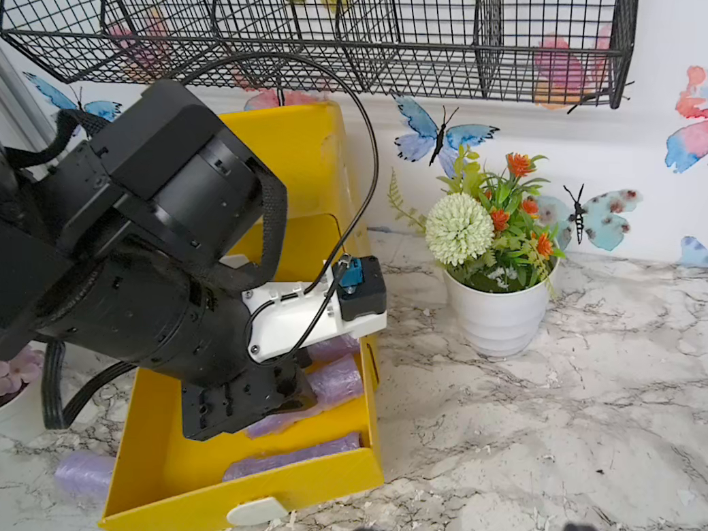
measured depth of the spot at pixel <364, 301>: 29.8 centimetres
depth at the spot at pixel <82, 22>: 68.3 centimetres
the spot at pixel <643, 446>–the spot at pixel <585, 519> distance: 9.7 centimetres
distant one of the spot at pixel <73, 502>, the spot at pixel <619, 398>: the spot at pixel <73, 502>
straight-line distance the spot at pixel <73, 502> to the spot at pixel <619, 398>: 56.1 centimetres
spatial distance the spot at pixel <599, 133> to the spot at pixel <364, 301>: 38.1 centimetres
